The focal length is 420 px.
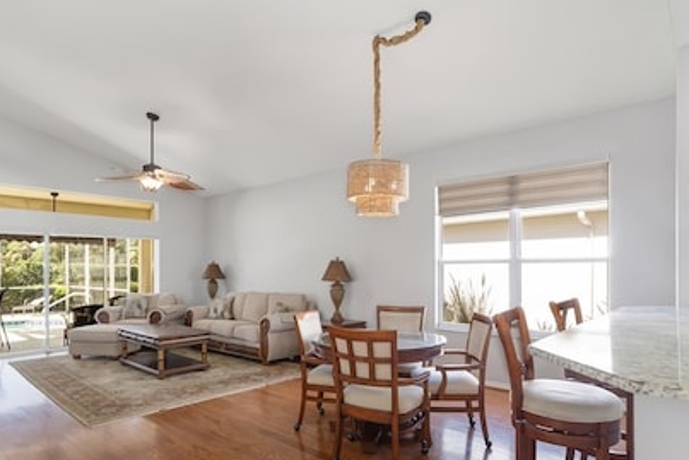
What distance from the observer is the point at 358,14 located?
3316mm

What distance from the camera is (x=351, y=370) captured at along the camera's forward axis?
2.65 m

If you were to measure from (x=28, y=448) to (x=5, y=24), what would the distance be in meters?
3.90

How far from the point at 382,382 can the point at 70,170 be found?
6.63 m

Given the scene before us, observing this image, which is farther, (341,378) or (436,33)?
(436,33)

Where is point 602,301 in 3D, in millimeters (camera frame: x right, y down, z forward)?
(2504, 710, 4003)

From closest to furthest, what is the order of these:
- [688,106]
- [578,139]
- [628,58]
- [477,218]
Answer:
[688,106] → [628,58] → [578,139] → [477,218]

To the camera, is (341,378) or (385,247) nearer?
(341,378)

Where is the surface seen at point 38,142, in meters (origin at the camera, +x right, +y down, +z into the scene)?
(-4.67, -1.29, 6.65)

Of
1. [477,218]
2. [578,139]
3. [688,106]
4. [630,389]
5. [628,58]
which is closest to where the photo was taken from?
[630,389]

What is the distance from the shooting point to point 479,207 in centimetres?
473

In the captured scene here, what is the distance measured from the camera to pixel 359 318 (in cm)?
577

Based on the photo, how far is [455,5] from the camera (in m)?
3.09

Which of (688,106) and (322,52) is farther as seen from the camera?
(322,52)

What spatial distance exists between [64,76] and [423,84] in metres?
4.10

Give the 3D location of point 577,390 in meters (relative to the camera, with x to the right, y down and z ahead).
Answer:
(1.06, 0.74, 1.85)

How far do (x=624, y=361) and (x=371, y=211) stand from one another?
6.46ft

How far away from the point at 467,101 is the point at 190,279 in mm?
6203

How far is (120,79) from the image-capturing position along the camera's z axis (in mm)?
4877

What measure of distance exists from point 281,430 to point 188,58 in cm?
354

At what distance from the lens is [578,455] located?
2.78 m

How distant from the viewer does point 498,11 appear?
3.09m

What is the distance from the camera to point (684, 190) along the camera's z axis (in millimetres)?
2670
